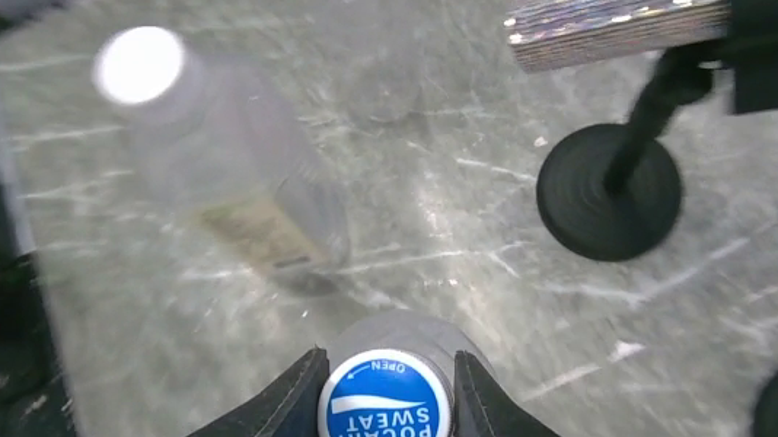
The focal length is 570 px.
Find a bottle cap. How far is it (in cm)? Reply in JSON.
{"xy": [386, 412], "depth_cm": 12.3}
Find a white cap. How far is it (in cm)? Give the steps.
Position in the image: (140, 64)
Opposite edges: (106, 99), (173, 32)
Span in the image = √((173 − 106)² + (99 − 32)²) = 95 px
True span ≈ 4.2 cm
Depth = focal length × true span / span in the image = 570 × 4.2 / 95 = 25.2 cm
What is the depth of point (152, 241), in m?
0.483
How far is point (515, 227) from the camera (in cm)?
44.9
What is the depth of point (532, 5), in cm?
25.5
